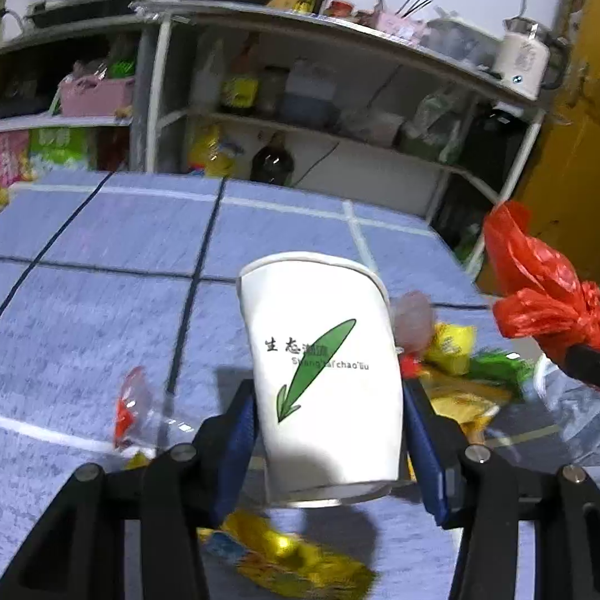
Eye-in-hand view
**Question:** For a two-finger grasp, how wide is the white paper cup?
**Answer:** 4.8 centimetres

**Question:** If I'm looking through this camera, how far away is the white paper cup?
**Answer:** 11.1 centimetres

